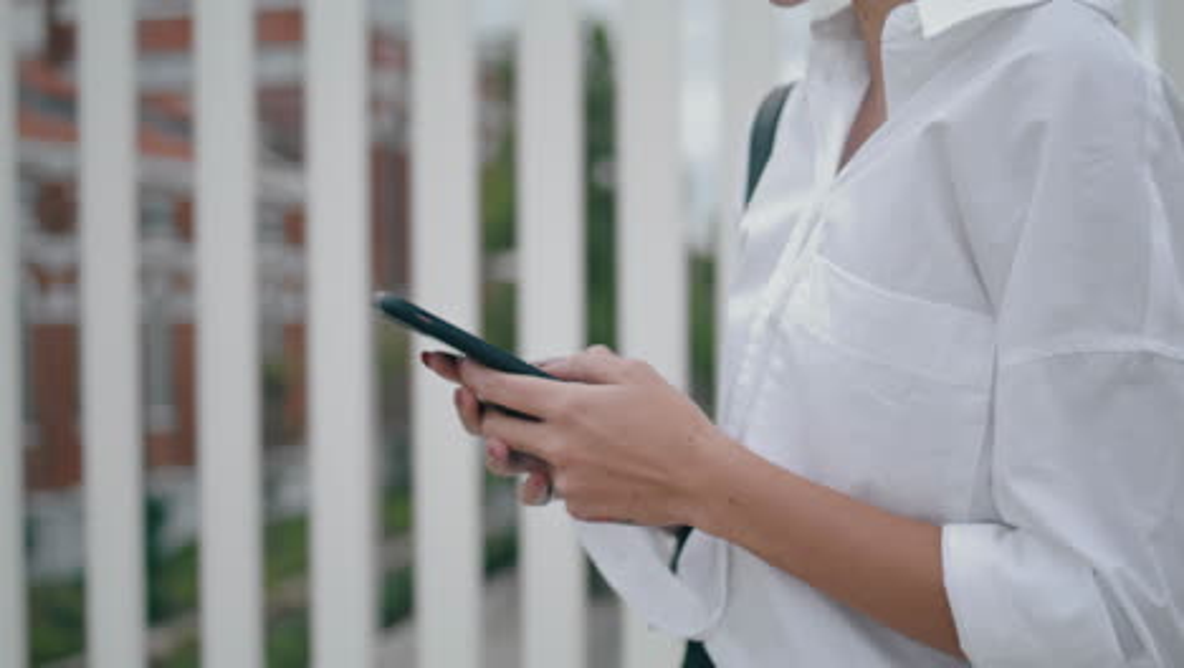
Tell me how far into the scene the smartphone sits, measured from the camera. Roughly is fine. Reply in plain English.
I'd say 73 cm.

